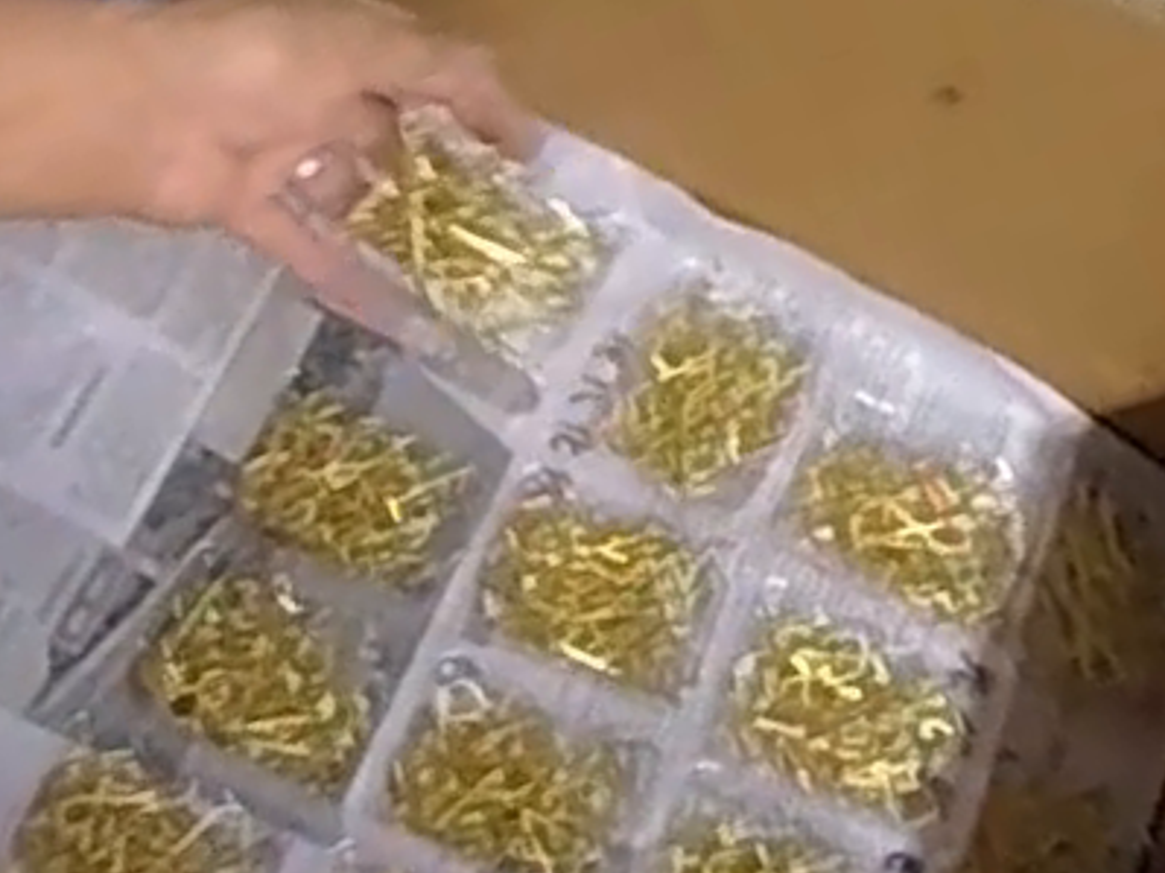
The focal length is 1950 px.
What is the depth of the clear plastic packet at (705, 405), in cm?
64.4
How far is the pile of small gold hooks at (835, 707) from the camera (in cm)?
61.4
